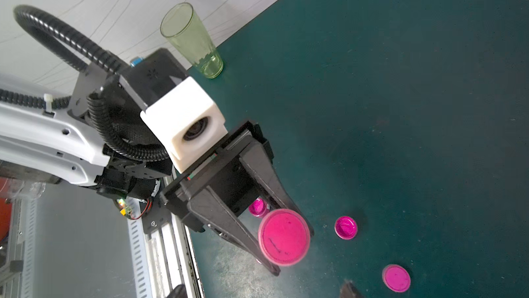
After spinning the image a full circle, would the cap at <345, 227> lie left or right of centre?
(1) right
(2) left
1
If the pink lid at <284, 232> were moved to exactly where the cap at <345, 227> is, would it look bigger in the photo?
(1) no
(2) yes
1
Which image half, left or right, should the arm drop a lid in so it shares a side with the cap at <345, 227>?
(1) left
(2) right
2
